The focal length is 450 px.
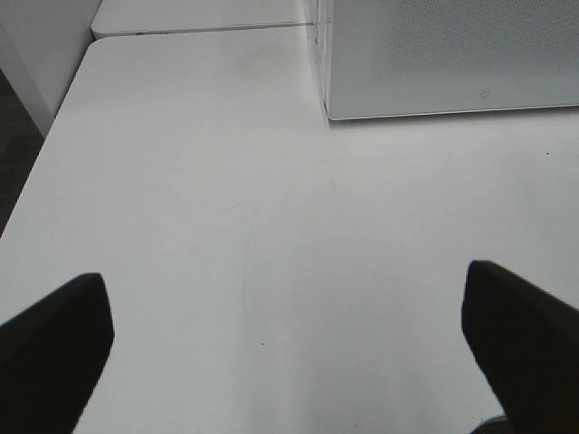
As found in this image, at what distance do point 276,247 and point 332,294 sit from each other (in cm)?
7.3

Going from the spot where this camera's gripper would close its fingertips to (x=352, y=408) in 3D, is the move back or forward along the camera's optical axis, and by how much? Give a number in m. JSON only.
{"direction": "forward", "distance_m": 0.219}

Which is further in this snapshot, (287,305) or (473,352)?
(287,305)

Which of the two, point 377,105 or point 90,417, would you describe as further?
point 377,105

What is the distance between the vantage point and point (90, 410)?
349mm

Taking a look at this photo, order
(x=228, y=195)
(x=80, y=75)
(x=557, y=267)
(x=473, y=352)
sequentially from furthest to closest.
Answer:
(x=80, y=75), (x=228, y=195), (x=557, y=267), (x=473, y=352)

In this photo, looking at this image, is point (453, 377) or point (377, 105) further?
point (377, 105)

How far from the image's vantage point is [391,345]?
0.368 metres

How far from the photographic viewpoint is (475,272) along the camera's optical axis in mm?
115

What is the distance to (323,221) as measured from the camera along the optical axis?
0.452 metres

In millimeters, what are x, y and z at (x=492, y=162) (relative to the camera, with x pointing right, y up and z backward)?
(223, 38, -491)

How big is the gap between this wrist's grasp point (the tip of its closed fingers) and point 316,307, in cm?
28.1

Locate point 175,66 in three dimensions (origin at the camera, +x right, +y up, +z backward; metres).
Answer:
(-0.162, 0.187, -0.643)

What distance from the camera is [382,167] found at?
0.495 metres

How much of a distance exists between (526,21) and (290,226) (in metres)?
0.305

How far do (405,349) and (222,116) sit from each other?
35.2cm

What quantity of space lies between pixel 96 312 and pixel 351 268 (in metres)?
0.324

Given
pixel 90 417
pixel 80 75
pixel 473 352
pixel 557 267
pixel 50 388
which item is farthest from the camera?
pixel 80 75

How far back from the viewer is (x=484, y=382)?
0.346 m

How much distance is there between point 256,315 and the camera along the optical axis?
15.44 inches

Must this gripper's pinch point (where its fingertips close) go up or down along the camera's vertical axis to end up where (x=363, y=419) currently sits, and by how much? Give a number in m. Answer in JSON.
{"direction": "down", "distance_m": 0.133}

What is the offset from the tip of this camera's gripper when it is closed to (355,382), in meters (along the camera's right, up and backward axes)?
(0.053, -0.114, -0.230)

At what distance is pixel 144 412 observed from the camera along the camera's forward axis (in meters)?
0.346

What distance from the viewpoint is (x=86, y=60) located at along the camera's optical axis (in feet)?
2.183

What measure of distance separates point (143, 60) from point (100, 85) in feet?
0.246

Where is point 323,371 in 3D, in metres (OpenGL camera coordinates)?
(0.028, -0.139, -0.358)

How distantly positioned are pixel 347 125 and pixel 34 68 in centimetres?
38.3
